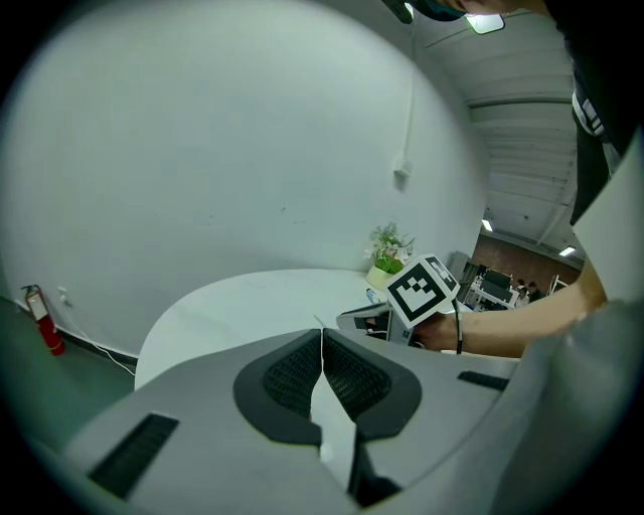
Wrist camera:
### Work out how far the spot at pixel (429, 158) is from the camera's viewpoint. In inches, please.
~30 in

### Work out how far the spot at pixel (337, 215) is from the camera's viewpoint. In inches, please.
~25 in

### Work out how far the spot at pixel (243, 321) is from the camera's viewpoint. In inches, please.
~11 in

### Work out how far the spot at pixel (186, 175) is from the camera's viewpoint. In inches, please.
~15 in

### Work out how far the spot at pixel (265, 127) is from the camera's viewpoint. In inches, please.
~17 in

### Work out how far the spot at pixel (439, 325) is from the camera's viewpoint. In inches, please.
~7 in

